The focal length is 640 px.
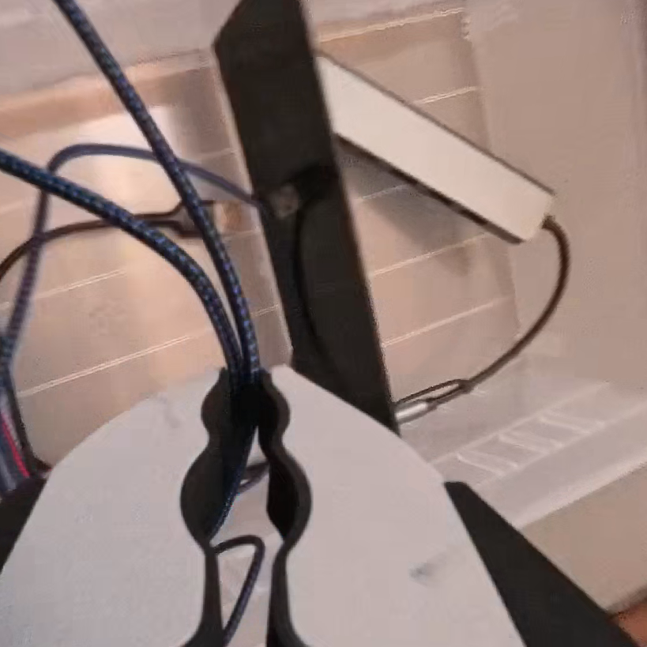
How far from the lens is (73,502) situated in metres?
0.084

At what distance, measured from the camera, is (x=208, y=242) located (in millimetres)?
136

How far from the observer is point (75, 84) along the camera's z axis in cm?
25.2

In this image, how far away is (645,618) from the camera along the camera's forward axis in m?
0.413

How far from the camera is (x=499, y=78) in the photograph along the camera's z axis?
1.088 ft

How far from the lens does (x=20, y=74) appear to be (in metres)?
0.233

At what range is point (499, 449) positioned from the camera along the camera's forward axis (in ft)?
0.894

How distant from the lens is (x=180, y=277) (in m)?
0.270
